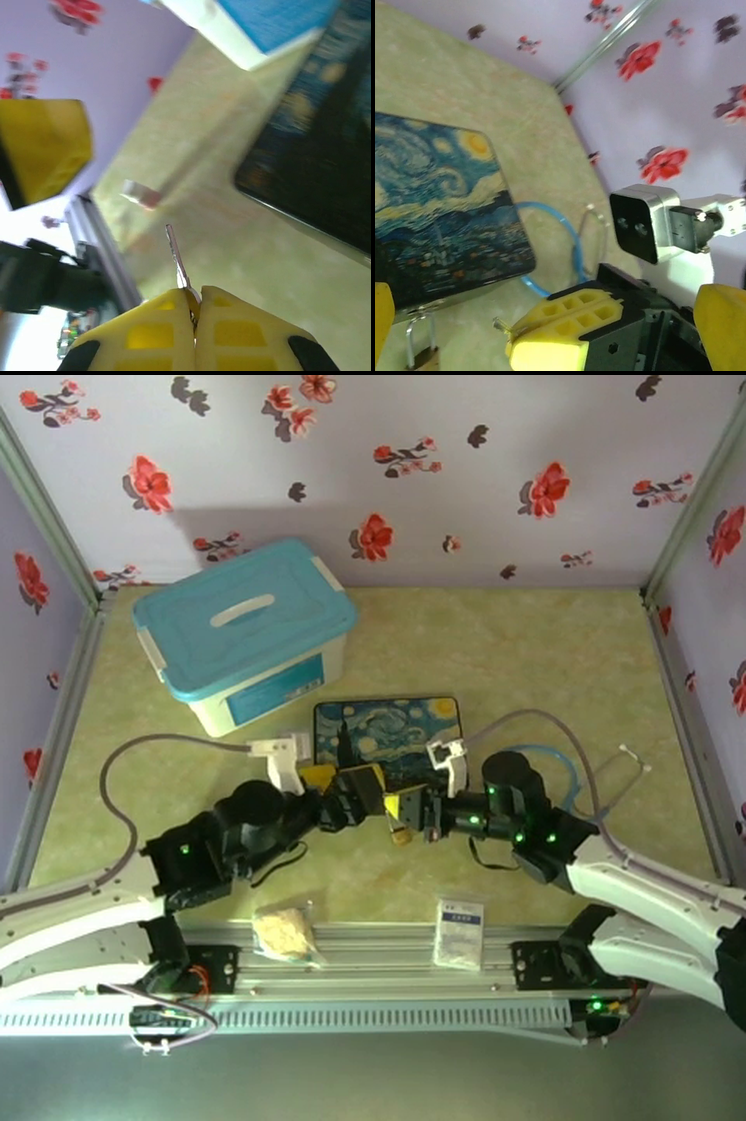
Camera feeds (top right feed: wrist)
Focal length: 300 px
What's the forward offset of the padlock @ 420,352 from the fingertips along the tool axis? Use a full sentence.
The axial distance from the jaws to the padlock @ 420,352 is 0.085 m.
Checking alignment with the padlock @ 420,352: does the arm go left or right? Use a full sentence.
In the photo, the padlock @ 420,352 is found to the left of the gripper.
